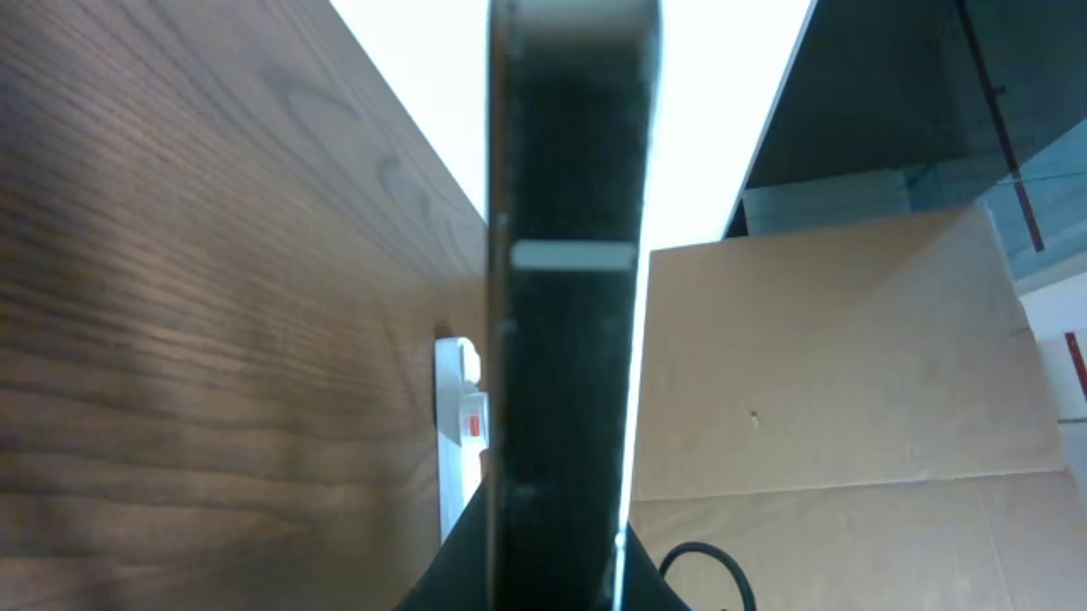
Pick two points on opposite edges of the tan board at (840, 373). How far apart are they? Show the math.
Real size ≈ 40.0 cm
Edges: (830, 230), (849, 484)
Size in pixels = √((849 − 830)² + (484 − 230)²) = 255 px
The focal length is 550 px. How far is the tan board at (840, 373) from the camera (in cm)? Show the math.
Depth = focal length × real size ÷ size in pixels = 550 × 40.0 ÷ 255 = 86.3 cm
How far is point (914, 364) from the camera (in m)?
0.833
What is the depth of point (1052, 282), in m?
1.820
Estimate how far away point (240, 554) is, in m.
0.247
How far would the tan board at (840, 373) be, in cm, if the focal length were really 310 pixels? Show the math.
Depth = focal length × real size ÷ size in pixels = 310 × 40.0 ÷ 255 = 48.6 cm
